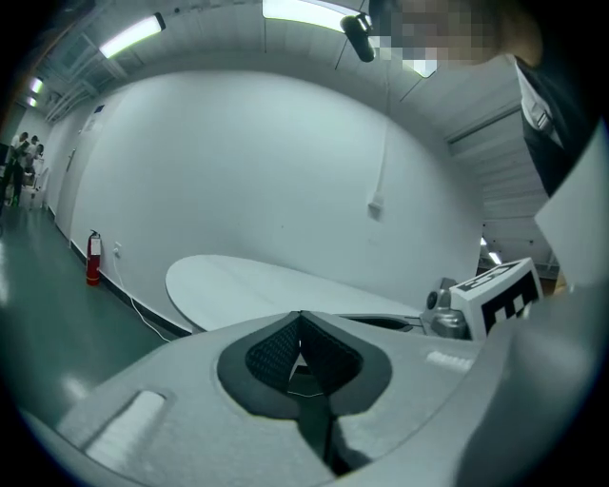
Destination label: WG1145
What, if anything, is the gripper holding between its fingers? The gripper does not appear to be holding anything.
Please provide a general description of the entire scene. The photo is a wide fisheye view of an indoor room with pale walls, a green floor and bright ceiling lights. A gripper with dark textured fingers is in the foreground, with a white rounded surface behind it and a red fire extinguisher standing by the wall. A person with a blurred face is partly visible at the upper right, and more people appear in the distance at the left.
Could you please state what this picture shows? The picture shows a fisheye view from a gripper in an indoor room with a white rounded surface, a pale wall and people partly in view.
What's the distance from my viewpoint to the tabletop near [277, 282]? A rough figure will do. Its depth is about 0.51 m.
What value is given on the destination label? The destination label gives the value WG1145.
